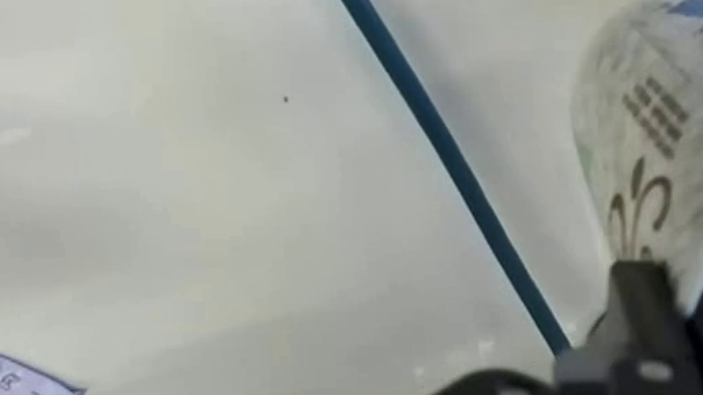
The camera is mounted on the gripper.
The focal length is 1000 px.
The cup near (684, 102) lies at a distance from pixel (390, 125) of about 0.23 meters.
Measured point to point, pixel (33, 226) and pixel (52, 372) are 0.09 meters apart.
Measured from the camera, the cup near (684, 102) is 0.18 meters away.
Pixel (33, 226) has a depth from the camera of 0.42 meters.
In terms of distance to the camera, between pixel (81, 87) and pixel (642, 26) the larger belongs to pixel (81, 87).
